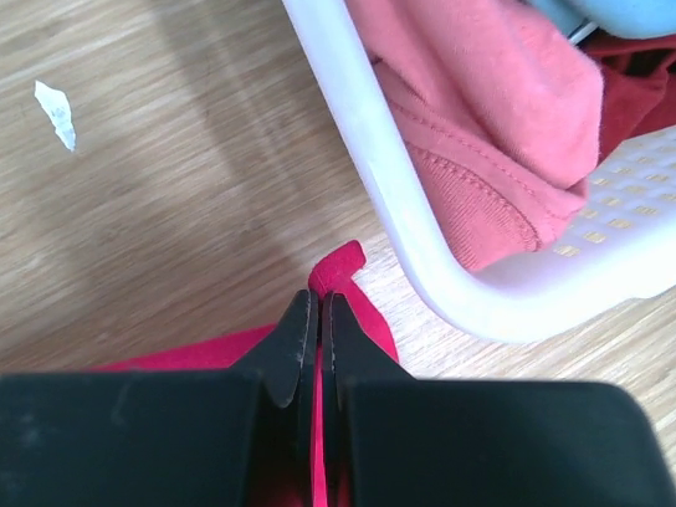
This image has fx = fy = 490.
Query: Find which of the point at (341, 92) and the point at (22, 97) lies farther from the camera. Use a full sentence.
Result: Of the point at (341, 92) and the point at (22, 97), the camera is farther from the point at (22, 97).
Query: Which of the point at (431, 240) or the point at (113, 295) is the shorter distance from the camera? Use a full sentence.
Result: For the point at (431, 240) versus the point at (113, 295), closer to the camera is the point at (431, 240).
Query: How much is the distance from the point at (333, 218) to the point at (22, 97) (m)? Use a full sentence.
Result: The point at (22, 97) lies at a distance from the point at (333, 218) of about 0.137 meters.
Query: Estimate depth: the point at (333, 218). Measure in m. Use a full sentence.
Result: The photo places the point at (333, 218) at a depth of 0.226 meters.
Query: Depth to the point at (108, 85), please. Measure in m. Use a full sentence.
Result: From the lens, the point at (108, 85) is about 0.198 meters away.
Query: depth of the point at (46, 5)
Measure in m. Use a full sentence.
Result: From where the picture was taken, the point at (46, 5) is about 0.189 meters away.
